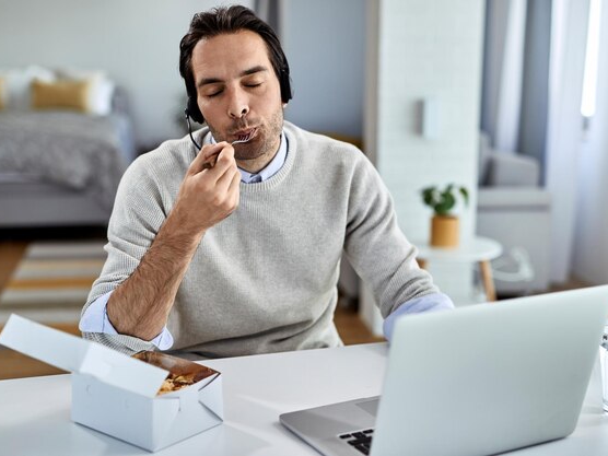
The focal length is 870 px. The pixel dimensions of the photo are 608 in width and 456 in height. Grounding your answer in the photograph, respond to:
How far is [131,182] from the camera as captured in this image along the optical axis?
1.55 meters

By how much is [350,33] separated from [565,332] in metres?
5.39

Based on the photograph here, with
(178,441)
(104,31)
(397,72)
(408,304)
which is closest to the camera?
(178,441)

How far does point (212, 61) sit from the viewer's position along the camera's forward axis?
154cm

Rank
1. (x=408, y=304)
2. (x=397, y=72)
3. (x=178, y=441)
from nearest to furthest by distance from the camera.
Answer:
1. (x=178, y=441)
2. (x=408, y=304)
3. (x=397, y=72)

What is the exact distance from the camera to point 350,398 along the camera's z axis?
1.22 meters

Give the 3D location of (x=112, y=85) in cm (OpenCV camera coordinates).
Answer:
(-163, -120, 741)

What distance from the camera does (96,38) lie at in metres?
7.48

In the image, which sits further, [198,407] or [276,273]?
[276,273]

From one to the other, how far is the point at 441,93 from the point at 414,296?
2.00m

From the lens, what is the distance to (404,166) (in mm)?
3446

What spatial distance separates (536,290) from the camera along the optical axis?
13.5 feet

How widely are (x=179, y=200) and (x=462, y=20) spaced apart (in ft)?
7.53

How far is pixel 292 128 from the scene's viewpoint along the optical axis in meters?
1.74

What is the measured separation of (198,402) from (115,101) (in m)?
6.53

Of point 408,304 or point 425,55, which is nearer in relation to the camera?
point 408,304

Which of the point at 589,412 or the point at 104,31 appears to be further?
the point at 104,31

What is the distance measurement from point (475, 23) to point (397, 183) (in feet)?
2.24

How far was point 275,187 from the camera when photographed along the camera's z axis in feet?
5.34

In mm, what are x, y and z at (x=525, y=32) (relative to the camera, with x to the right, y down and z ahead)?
(1209, -1068, 4755)

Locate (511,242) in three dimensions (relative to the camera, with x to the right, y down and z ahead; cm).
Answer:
(96, 7, 403)

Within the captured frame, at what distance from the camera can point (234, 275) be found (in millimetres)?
1583

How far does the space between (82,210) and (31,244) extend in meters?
0.39
